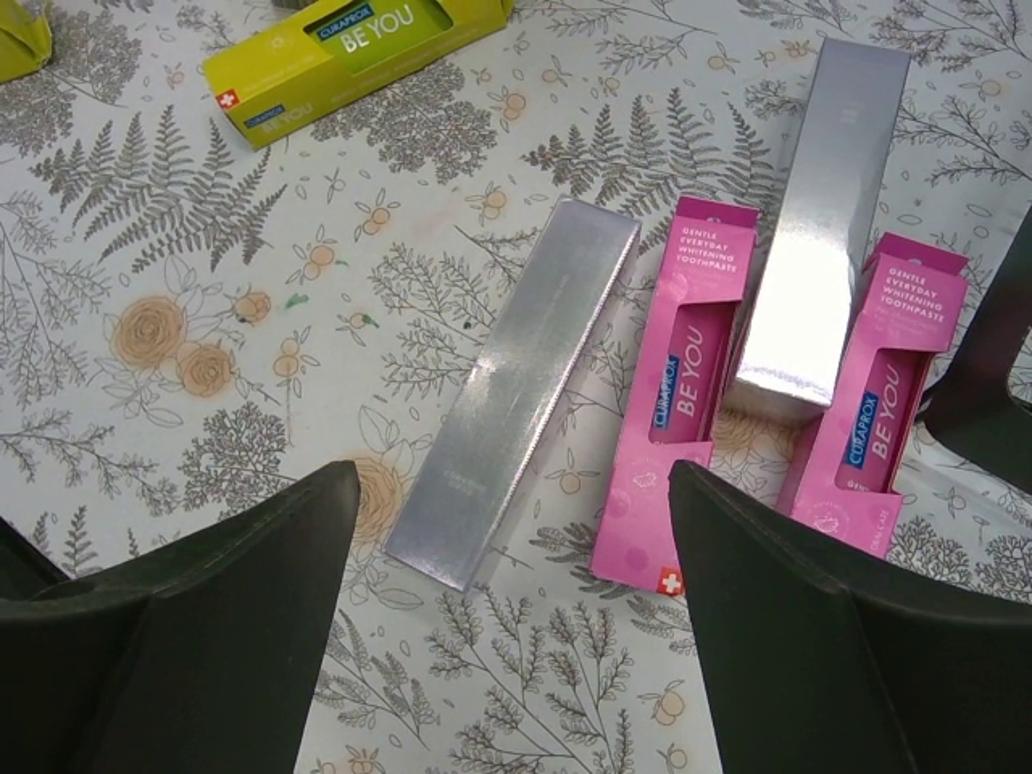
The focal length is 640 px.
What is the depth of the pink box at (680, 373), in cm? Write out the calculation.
True span ≈ 17.0 cm
Edges: (634, 586), (718, 204)
Span in the image = √((718 − 634)² + (586 − 204)²) = 391 px
Depth = focal length × true span / span in the image = 640 × 17.0 / 391 = 27.8 cm
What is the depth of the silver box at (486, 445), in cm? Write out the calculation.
True span ≈ 16.4 cm
Edges: (424, 572), (601, 210)
Span in the image = √((601 − 424)² + (572 − 210)²) = 403 px
Depth = focal length × true span / span in the image = 640 × 16.4 / 403 = 26.0 cm
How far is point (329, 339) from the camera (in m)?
0.32
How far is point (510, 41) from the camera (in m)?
0.35
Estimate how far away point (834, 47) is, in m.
0.28
